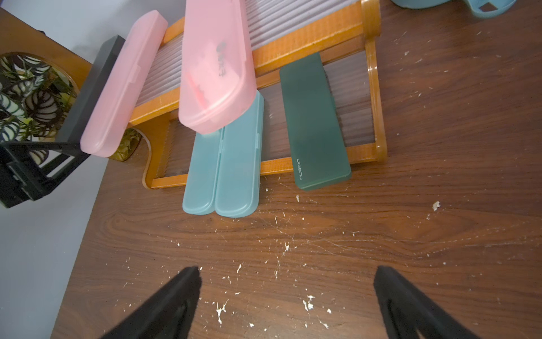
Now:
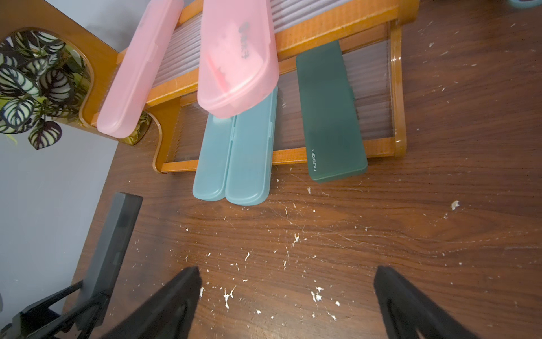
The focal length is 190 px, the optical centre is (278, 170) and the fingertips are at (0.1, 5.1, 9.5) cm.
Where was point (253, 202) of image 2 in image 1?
[243, 214]
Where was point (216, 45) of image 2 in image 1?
[196, 64]
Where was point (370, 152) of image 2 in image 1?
[353, 158]
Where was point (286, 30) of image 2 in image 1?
[263, 47]
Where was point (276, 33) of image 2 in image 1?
[254, 50]
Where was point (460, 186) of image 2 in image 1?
[440, 187]
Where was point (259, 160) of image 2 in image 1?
[247, 171]
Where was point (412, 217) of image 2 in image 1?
[396, 219]
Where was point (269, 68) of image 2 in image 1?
[245, 84]
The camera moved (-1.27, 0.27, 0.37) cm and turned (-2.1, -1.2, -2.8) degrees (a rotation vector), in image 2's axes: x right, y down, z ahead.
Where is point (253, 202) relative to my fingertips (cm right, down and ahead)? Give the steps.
Match in image 1: (243, 214)
Lens distortion: small
With the camera's turn undone = (243, 214) rotated by (2.1, 1.2, 2.8) degrees = (245, 205)
Shift in x = 245 - 253 = -8 px, too small to triangulate
Depth: about 28.0 cm
Right of the camera: about -3.6 cm
Down from the camera: about 4.5 cm
From the fingertips = (right, down, depth) - fingertips = (-3.6, 4.5, 28.0) - (0.1, 5.1, 9.5) = (-3.7, -0.6, 18.5) cm
Would the fingertips close on that exact spot? no
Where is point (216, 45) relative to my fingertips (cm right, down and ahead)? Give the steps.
Match in image 1: (196, 64)
Lens distortion: small
With the camera's turn undone = (196, 64) rotated by (2.1, 1.2, 2.8) degrees = (204, 52)
Shift in x = 204 - 216 = -12 px
Pixels from centre = 204 - 278 = -74 px
Depth = (focal length * move right - pixels from centre * move ahead) / shift = (190 * (-1.27) - (-74) * 0.37) / (-12) = (-241.3 - (-27.38)) / (-12) = -213.92 / (-12) = 17.8 cm
Right of the camera: about -5.8 cm
Down from the camera: about -10.9 cm
From the fingertips = (right, down, depth) - fingertips = (-5.8, -10.9, 17.8) - (0.1, 5.1, 9.5) = (-5.9, -16.0, 8.3) cm
Would the fingertips close on that exact spot? no
